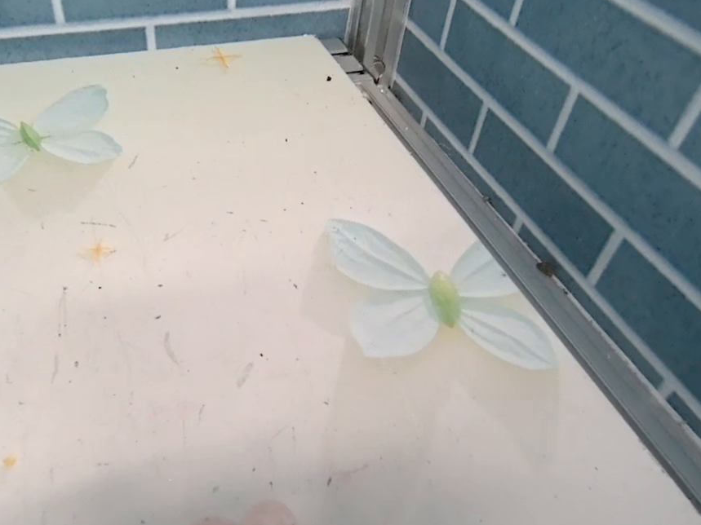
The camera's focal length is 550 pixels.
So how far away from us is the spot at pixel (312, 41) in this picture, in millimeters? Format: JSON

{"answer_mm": 441}

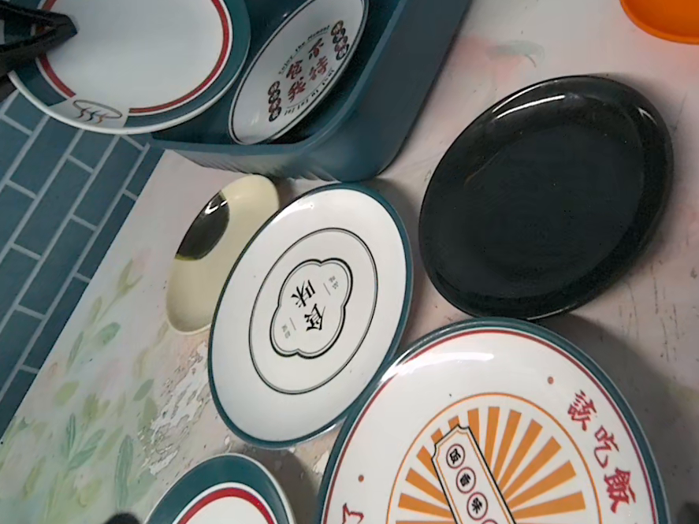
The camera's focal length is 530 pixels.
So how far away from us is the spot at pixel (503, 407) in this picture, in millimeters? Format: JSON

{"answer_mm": 266}

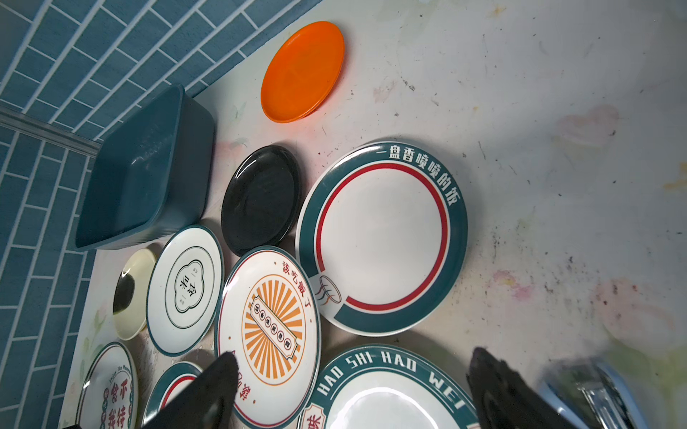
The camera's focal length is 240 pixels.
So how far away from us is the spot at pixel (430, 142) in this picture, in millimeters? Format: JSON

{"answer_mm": 251}

